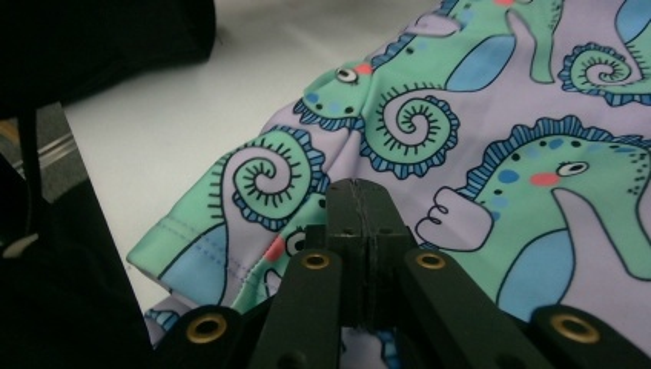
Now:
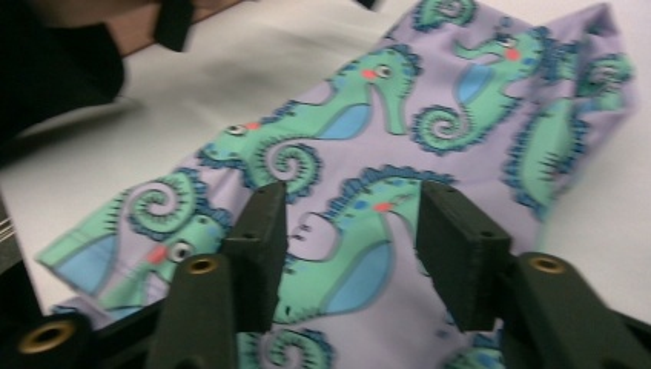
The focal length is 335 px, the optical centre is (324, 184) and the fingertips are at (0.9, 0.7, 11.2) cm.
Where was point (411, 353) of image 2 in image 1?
out of view
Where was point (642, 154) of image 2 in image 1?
out of view
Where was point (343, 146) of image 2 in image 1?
[479, 98]
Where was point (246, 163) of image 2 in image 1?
[363, 122]
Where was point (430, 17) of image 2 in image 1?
out of view
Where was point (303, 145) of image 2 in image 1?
[431, 97]
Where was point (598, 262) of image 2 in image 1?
out of view
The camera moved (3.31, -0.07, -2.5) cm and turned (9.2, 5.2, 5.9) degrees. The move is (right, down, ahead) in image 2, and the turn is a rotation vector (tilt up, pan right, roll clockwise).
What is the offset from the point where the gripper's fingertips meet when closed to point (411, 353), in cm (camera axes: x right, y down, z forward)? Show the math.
In image 1: out of view, so can't triangulate
Depth ≈ 11.2 cm
Right of the camera = (x − centre x) × depth ÷ focal length = (411 − 324) × 11.2 ÷ 335 = 2.9 cm
Down from the camera = (y − centre y) × depth ÷ focal length = (353 − 184) × 11.2 ÷ 335 = 5.7 cm
From the fingertips = (right, down, depth) − fingertips = (2.9, 5.7, 11.2) − (0.9, 0.7, 11.2) = (2.0, 5.0, 0.0) cm
Between the fingers? no
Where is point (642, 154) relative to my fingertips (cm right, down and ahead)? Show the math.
In image 1: out of view, so can't triangulate
Depth ≈ 15.9 cm
Right of the camera = (x − centre x) × depth ÷ focal length = (642 − 324) × 15.9 ÷ 335 = 15.1 cm
Down from the camera = (y − centre y) × depth ÷ focal length = (154 − 184) × 15.9 ÷ 335 = -1.4 cm
From the fingertips = (right, down, depth) − fingertips = (15.1, -1.4, 15.9) − (0.9, 0.7, 11.2) = (14.2, -2.1, 4.7) cm
Between the fingers? no
